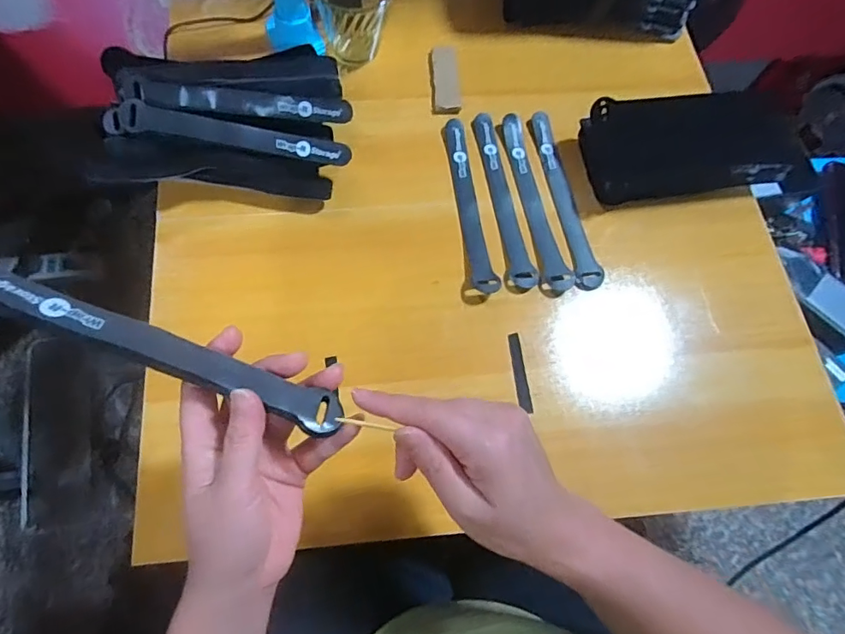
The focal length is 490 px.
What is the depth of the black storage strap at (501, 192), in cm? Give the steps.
Edge pixels: (475, 117), (526, 291)
Actual size: about 17.9 cm
Size in pixels = sqrt((526 - 475)^2 + (291 - 117)^2) = 181 px
Distance = focal length * actual size / size in pixels = 490 * 17.9 / 181 = 48.5 cm
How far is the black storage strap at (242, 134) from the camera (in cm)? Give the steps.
Edge pixels: (103, 115), (350, 151)
Actual size: about 22.6 cm
Size in pixels = sqrt((350 - 103)^2 + (151 - 115)^2) = 250 px
Distance = focal length * actual size / size in pixels = 490 * 22.6 / 250 = 44.3 cm
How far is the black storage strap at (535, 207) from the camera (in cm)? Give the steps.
Edge pixels: (503, 119), (562, 293)
Actual size: about 18.0 cm
Size in pixels = sqrt((562 - 503)^2 + (293 - 119)^2) = 184 px
Distance = focal length * actual size / size in pixels = 490 * 18.0 / 184 = 47.9 cm
